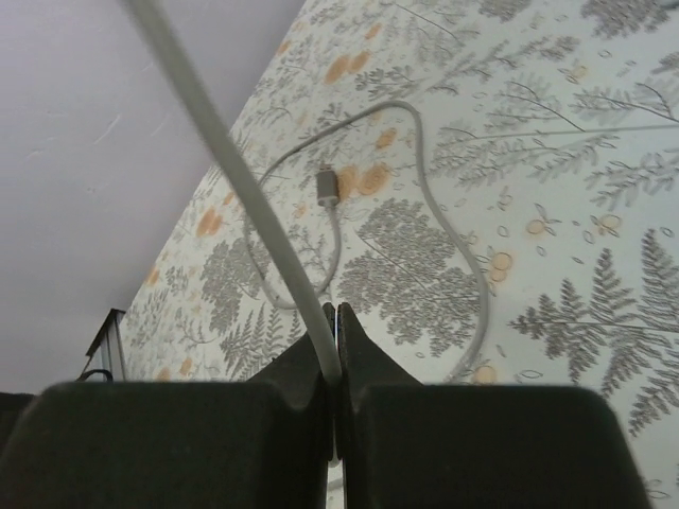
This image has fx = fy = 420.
estimated depth of the spot at x=369, y=196 - 0.325 m
the spot at x=124, y=247 vs the spot at x=379, y=283 closest - the spot at x=379, y=283
the spot at x=563, y=366 depth value - 0.177 m
dist the spot at x=379, y=283 to the spot at x=369, y=196 - 0.080 m
the spot at x=620, y=133 range from camera - 0.201 m
the spot at x=137, y=147 → the spot at x=124, y=247 length - 0.165 m
the spot at x=271, y=66 → the spot at x=620, y=133 length - 0.569 m
